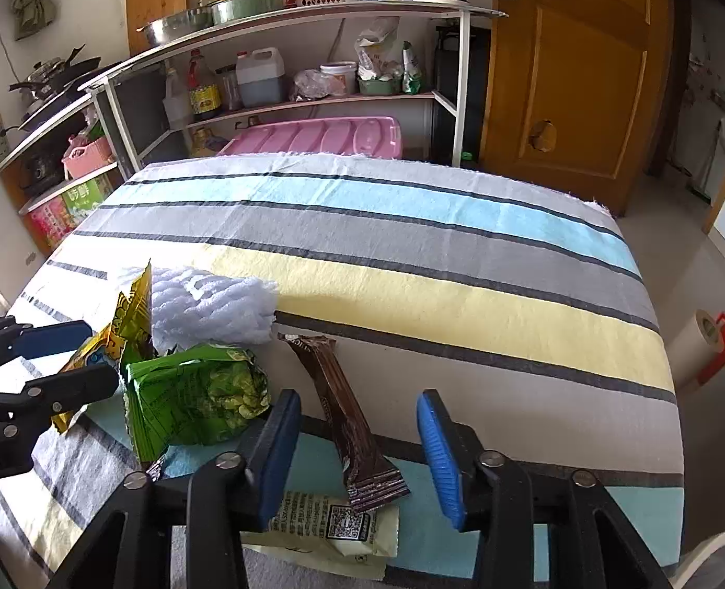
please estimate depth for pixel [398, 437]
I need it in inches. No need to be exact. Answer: 5
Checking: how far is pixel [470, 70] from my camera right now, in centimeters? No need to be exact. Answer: 82
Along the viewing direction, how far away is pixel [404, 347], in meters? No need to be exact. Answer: 0.15
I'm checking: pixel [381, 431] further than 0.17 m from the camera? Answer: no
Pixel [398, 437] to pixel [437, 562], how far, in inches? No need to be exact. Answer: 2
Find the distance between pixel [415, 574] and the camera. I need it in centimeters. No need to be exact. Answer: 8
